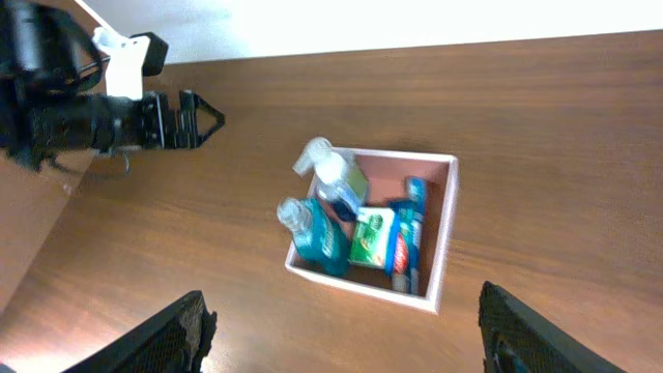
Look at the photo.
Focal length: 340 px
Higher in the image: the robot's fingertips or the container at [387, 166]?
In the image, the container at [387, 166] appears higher than the robot's fingertips.
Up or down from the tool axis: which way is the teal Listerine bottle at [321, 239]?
It's down.
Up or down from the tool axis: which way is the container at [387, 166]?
You'd move down.
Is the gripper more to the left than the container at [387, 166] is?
yes
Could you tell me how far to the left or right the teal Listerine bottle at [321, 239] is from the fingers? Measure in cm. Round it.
Around 1 cm left.
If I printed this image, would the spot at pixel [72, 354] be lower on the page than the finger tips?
Yes.
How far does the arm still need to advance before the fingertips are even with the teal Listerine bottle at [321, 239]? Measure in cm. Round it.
Roughly 29 cm.
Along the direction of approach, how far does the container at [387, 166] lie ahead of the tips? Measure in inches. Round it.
Around 16 in to go.
